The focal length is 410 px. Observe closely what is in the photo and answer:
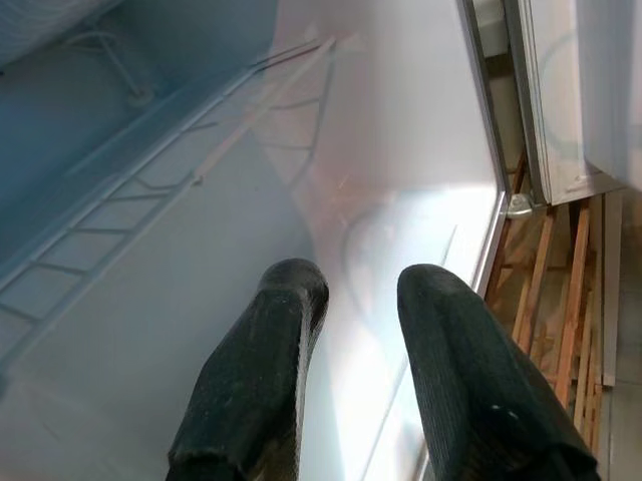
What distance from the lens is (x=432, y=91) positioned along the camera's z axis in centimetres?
35.0

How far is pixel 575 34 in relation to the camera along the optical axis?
27.4 centimetres

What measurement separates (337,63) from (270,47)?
68mm

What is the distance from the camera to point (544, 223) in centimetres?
38.5

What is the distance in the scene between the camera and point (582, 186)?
1.178 feet

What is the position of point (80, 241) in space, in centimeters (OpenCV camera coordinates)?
(-14.9, 0.0, 24.8)

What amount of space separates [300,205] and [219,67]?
16.6 centimetres

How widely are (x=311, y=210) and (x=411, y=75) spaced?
180mm

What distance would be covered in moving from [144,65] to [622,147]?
0.45 m

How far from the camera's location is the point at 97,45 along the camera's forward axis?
40.1cm

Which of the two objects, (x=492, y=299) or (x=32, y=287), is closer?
(x=32, y=287)

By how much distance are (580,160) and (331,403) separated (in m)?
0.29

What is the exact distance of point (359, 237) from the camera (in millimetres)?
430

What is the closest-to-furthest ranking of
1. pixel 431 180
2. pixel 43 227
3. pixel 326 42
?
pixel 43 227 < pixel 326 42 < pixel 431 180

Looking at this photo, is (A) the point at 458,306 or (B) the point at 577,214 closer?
(A) the point at 458,306

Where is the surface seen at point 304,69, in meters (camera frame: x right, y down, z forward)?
(-0.018, -0.161, 0.381)

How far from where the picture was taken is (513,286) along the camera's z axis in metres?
0.36

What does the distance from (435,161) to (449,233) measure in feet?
0.25

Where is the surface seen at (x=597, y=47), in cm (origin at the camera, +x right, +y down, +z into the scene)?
(18.0, -12.7, 26.6)

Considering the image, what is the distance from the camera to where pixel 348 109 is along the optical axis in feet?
1.30

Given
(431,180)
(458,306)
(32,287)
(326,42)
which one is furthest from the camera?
(431,180)

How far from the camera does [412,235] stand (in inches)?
15.69

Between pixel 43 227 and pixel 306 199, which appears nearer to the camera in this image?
pixel 43 227
